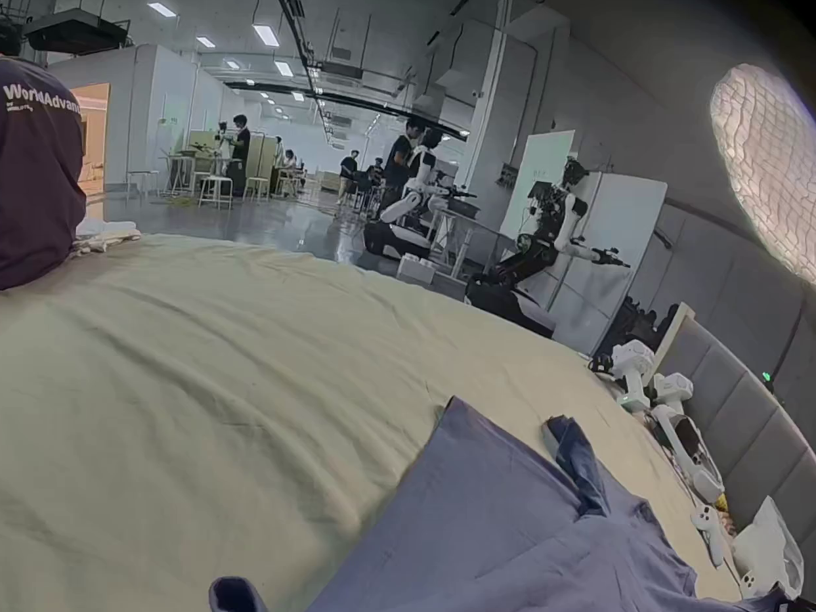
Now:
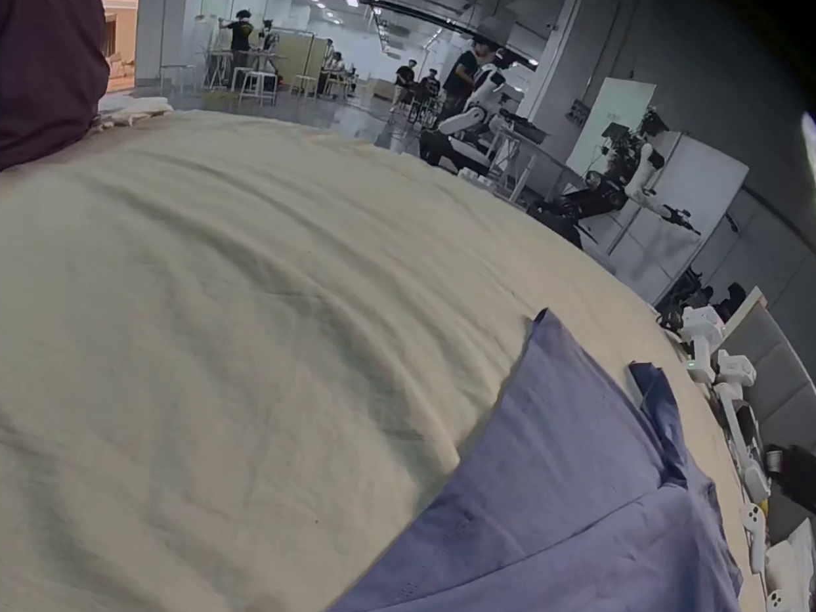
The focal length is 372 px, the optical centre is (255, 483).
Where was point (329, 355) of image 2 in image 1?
[268, 469]
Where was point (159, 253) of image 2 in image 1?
[141, 394]
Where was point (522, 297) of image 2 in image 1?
[436, 388]
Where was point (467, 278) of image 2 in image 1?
[385, 383]
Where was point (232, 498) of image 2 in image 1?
[205, 573]
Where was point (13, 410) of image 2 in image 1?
[46, 518]
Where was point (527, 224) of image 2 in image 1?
[455, 311]
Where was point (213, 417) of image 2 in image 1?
[189, 520]
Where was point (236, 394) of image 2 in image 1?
[203, 503]
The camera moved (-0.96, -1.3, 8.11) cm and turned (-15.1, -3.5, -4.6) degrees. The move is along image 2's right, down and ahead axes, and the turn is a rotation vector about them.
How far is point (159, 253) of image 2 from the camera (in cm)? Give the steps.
Match in image 1: (141, 394)
Lens distortion: too large to triangulate
Depth by eye: about 23.0 cm
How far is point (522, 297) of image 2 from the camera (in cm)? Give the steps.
Match in image 1: (436, 388)
Lens distortion: too large to triangulate
Depth by eye: about 29.5 cm
